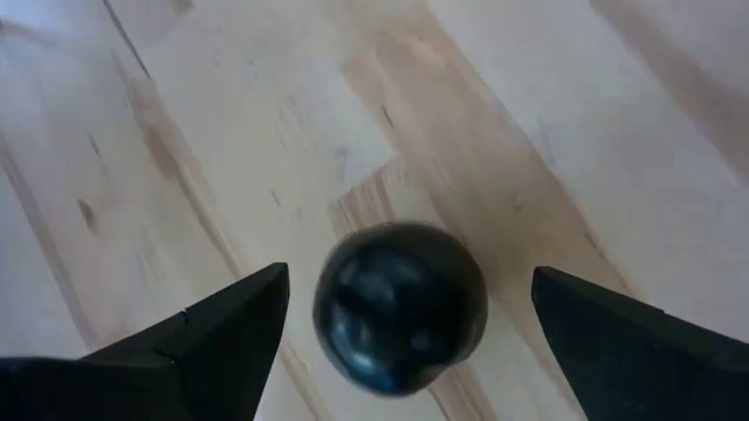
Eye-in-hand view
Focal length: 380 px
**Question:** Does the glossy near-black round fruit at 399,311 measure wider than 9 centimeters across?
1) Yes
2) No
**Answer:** 2

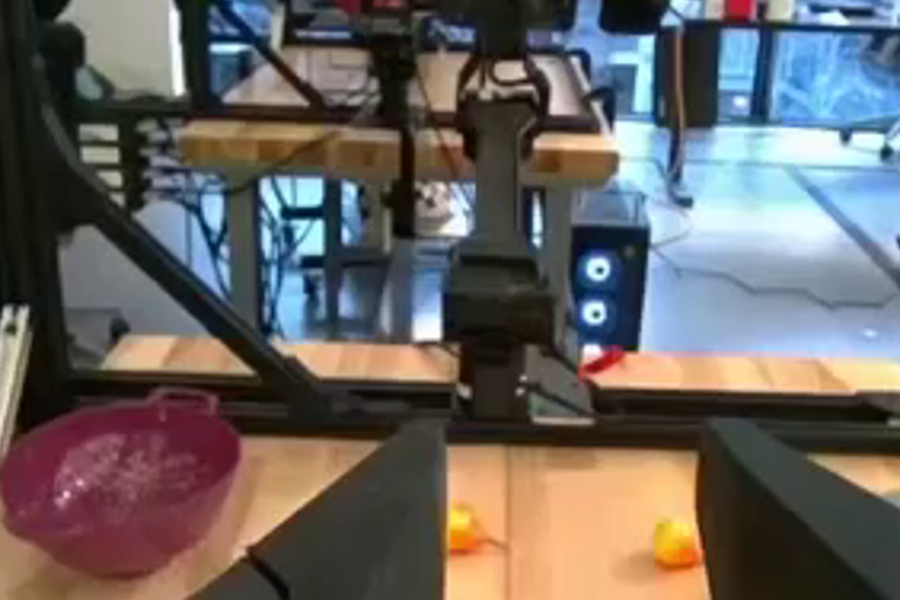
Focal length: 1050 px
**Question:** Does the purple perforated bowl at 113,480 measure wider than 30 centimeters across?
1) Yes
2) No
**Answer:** 2

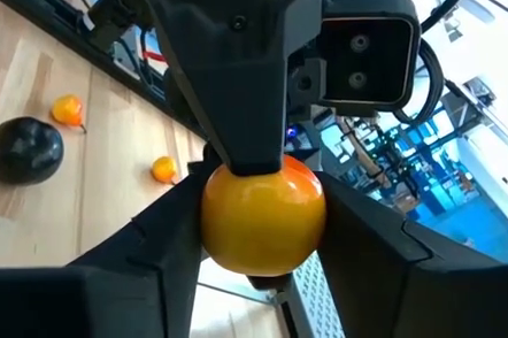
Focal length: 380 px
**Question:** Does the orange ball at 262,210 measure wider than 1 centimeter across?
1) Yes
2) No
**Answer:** 1

